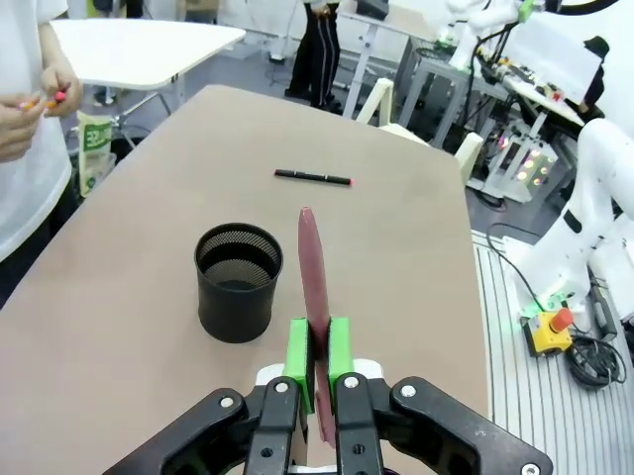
What gripper opening do I need for the pen holder at <239, 256>? 7.0 cm.
How long is it, the pen holder at <239, 256>? 12.3 cm.
